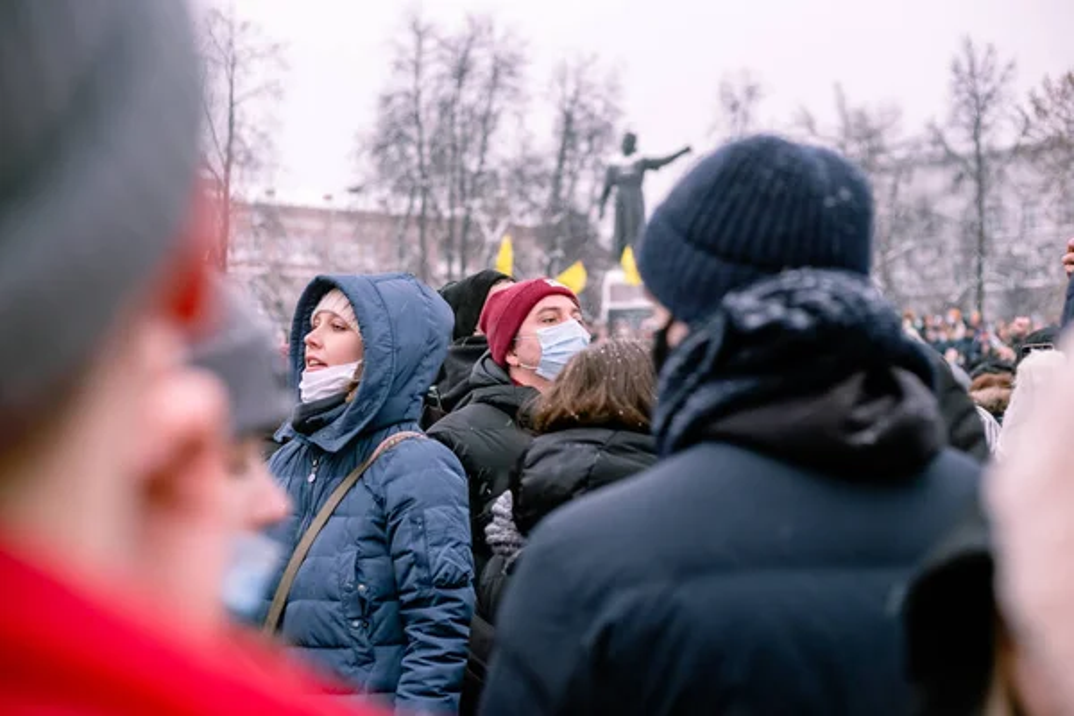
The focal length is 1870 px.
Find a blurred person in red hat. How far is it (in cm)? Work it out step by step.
Position in the image: (509, 389)
Endpoints: (477, 568), (548, 281)
Size in the image = √((548 - 477)² + (568 - 281)²) = 296 px
Actual size ≈ 61.7 cm
Depth = focal length · actual size / size in the image = 1870 · 61.7 / 296 = 389.8 cm
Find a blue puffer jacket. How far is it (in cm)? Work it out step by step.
Position in the image: (389, 518)
Endpoints: (371, 278), (400, 707)
Size in the image = √((400 - 371)² + (707 - 278)²) = 430 px
Actual size ≈ 69.7 cm
Depth = focal length · actual size / size in the image = 1870 · 69.7 / 430 = 303.1 cm
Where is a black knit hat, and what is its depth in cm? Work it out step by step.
Position in the image: (754, 222)
Endpoints: (638, 265), (867, 181)
Size in the image = √((867 - 638)² + (265 - 181)²) = 244 px
Actual size ≈ 27.2 cm
Depth = focal length · actual size / size in the image = 1870 · 27.2 / 244 = 208.5 cm
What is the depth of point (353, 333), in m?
3.283
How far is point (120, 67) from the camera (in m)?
1.313
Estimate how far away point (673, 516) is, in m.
1.900
